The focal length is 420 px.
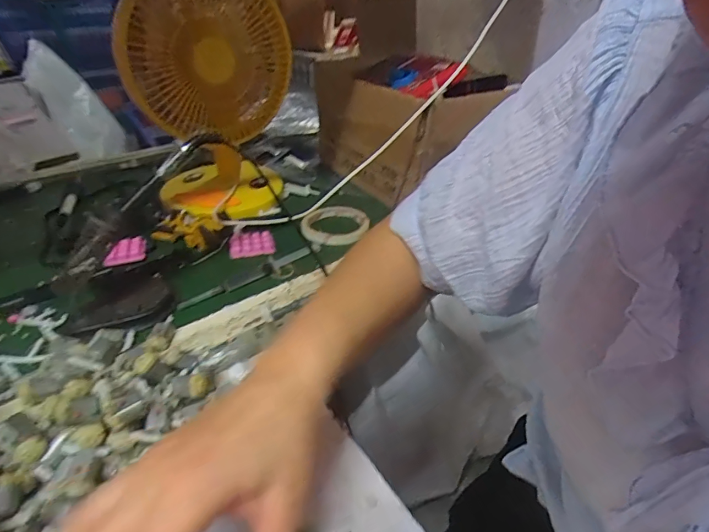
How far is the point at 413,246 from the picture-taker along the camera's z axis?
36.0 centimetres

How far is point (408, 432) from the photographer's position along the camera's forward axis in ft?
2.990

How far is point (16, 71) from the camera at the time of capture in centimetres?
152.9

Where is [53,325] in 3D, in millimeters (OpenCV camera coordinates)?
(-322, 63, 449)

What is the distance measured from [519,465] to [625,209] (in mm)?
292

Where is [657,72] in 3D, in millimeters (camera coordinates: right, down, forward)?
(140, -89, 194)

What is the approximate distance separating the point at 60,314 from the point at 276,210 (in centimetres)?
32.0

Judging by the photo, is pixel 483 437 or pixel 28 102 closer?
pixel 483 437

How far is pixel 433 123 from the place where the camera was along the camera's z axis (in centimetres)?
55.3

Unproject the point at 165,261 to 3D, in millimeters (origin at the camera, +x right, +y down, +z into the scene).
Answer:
(-248, -6, 550)

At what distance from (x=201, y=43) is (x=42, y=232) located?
14.21 inches

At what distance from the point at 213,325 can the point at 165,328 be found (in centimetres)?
4.6

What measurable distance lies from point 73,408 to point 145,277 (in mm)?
223

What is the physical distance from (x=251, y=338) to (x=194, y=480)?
0.266 m

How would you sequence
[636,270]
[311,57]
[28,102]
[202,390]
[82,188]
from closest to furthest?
[636,270] → [202,390] → [82,188] → [28,102] → [311,57]

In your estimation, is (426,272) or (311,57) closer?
(426,272)

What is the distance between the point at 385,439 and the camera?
35.56 inches

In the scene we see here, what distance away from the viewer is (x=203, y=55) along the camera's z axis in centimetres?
55.6

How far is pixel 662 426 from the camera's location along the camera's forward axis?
0.203 metres

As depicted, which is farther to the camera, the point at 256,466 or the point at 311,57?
the point at 311,57

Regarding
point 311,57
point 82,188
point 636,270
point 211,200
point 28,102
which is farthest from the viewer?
point 311,57

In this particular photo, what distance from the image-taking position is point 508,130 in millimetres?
273

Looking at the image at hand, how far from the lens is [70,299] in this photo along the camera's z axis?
47.9 centimetres
